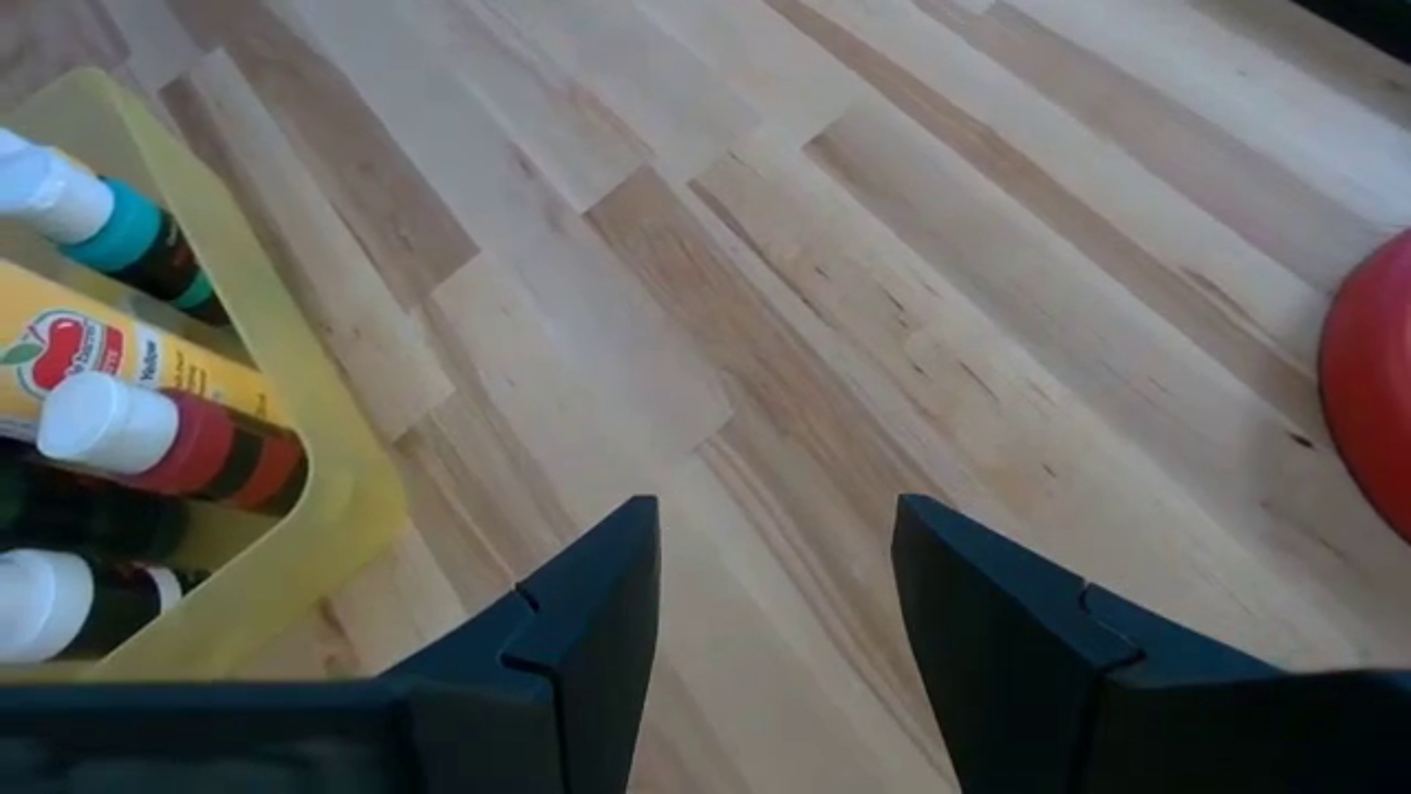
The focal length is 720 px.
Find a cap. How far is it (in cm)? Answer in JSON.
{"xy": [111, 422], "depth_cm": 20.3}
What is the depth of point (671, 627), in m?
0.252
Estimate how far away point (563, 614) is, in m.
0.067
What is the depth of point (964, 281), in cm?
27.4
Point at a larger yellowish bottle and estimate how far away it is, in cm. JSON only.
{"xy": [67, 334], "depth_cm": 21.2}
